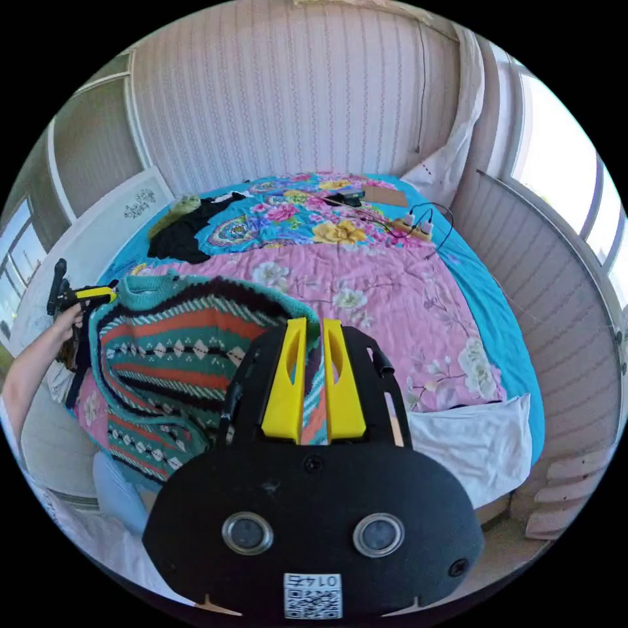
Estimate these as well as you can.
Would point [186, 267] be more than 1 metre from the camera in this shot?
no
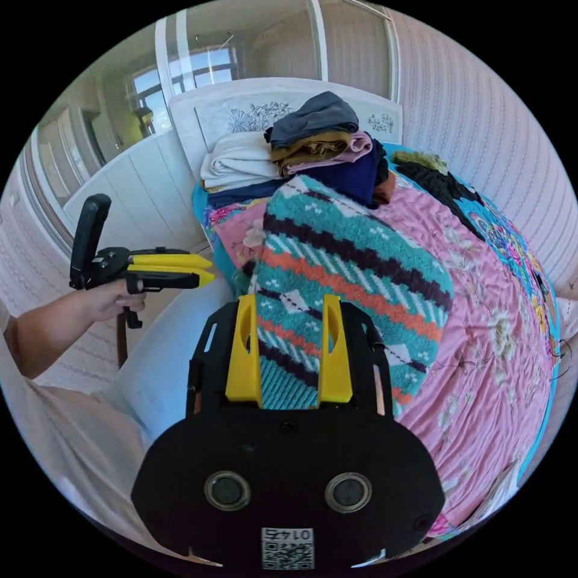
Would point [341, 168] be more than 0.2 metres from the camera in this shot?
yes
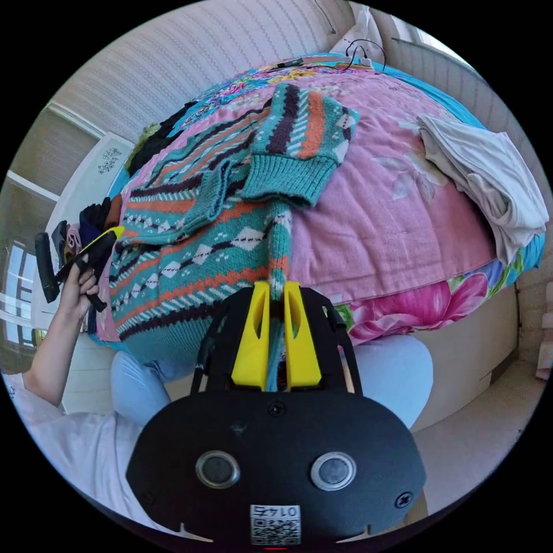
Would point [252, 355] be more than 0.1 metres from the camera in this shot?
no
